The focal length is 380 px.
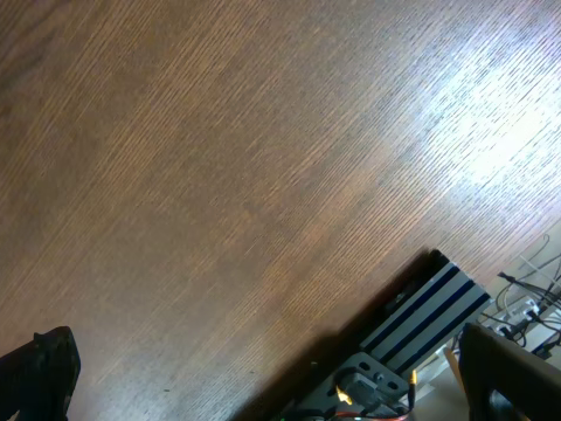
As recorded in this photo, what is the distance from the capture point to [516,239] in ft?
1.042

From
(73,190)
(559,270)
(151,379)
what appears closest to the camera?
(73,190)

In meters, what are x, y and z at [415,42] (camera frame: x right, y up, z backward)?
(0.091, 0.113, -0.259)

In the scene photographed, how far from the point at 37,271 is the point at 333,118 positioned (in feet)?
0.865

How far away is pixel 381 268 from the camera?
1.044ft

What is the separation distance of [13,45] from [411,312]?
1.143ft

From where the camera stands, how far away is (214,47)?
250mm

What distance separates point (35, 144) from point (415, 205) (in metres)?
0.288

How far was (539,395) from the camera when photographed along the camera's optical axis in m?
0.070

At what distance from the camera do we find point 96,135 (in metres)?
0.264

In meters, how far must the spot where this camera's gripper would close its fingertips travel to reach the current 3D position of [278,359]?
0.269

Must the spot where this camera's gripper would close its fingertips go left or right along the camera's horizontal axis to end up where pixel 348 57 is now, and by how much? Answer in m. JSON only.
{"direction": "right", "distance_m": 0.052}

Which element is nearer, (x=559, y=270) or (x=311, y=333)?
(x=311, y=333)

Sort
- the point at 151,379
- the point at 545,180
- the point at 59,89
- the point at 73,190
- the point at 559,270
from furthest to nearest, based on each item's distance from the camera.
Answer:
1. the point at 559,270
2. the point at 151,379
3. the point at 545,180
4. the point at 73,190
5. the point at 59,89

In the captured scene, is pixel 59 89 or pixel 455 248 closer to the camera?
pixel 59 89

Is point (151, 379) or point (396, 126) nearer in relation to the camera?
point (396, 126)

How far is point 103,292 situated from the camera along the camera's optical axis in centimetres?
30.9

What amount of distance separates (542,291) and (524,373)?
127.0cm

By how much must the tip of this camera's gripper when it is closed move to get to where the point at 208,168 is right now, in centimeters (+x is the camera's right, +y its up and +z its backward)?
(-4.8, 6.5, -18.4)

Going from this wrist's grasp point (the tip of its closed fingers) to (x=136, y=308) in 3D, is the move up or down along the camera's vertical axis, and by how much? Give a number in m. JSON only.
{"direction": "down", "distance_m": 0.048}

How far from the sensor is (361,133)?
278mm

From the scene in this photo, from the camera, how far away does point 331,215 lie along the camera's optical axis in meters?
0.299

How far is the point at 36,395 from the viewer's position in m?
0.077

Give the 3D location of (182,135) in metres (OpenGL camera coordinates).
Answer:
(-0.070, 0.054, -0.269)

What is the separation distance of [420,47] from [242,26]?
12.1 cm

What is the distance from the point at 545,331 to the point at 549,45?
3.752 ft

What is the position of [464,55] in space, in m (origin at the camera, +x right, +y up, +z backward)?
(0.126, 0.106, -0.264)
